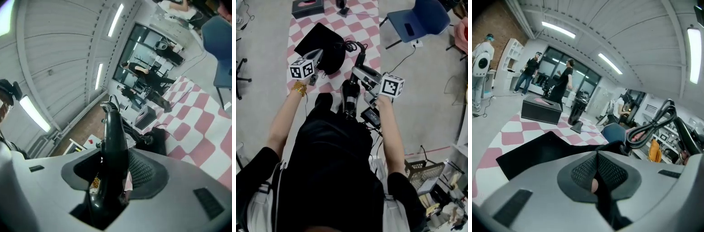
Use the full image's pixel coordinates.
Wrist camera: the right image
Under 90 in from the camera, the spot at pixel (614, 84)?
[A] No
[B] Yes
[A]
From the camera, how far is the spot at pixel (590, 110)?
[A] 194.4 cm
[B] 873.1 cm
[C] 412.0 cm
[C]
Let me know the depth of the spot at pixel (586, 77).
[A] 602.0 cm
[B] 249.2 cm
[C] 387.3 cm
[C]
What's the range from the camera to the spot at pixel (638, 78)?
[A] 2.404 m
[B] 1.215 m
[A]
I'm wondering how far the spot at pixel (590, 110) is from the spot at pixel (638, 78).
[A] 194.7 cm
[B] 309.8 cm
[B]
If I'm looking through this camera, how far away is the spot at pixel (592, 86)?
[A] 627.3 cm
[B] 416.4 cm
[B]
